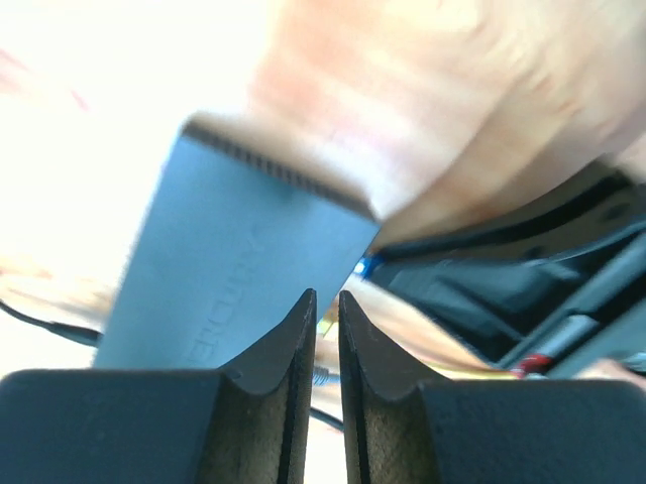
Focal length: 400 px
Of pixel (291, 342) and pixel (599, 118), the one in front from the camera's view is pixel (291, 342).
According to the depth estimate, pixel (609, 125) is 20 cm from the camera.
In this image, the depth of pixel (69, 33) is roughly 15 cm.
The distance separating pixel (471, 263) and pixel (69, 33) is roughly 19 cm.
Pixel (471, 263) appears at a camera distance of 18 cm.
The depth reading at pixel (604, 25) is 18 cm.
